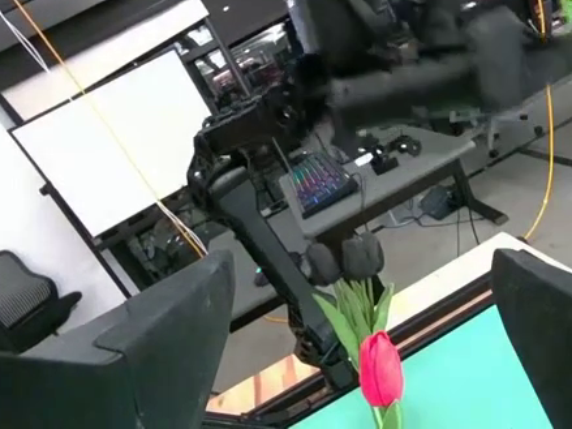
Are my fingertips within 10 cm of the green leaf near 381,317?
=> No.
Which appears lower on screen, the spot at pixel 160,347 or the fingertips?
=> The spot at pixel 160,347.
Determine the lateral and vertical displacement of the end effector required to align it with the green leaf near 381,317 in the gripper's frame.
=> 3.4 cm right, 19.2 cm down.
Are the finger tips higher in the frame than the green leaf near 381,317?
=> Yes.
